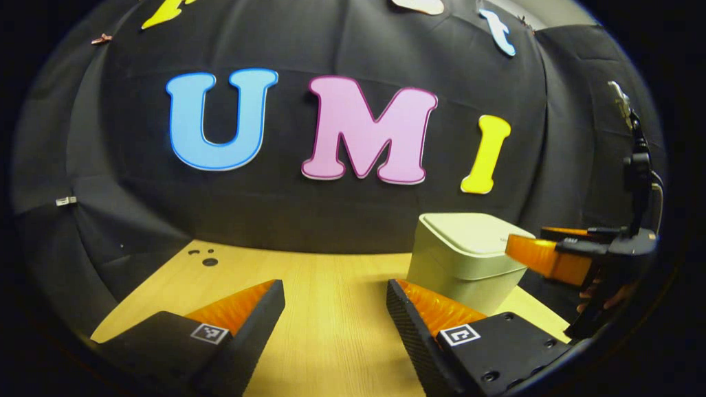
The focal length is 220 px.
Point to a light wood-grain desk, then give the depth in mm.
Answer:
(320, 317), 449 mm

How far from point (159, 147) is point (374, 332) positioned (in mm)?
810

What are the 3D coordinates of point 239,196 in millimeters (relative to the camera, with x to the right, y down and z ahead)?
(-327, -2, 576)

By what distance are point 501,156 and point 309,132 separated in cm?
61.6

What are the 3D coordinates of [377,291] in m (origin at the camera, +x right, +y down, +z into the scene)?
(0.073, 0.301, 0.575)

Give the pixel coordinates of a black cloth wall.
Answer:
(333,207)

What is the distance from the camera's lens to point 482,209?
67.3cm

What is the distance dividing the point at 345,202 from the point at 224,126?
417 mm

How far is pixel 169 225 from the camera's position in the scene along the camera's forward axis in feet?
1.884

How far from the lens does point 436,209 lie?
66.4 cm

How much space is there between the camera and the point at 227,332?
0.067 m

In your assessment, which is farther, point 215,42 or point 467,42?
point 467,42

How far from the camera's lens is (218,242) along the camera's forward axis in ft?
2.143

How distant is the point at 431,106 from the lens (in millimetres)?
550

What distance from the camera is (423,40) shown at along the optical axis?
48.9 cm

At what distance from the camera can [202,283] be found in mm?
469

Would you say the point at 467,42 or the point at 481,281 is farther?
the point at 467,42

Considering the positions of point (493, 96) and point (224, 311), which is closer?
point (224, 311)

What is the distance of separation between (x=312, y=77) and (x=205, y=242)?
742 millimetres
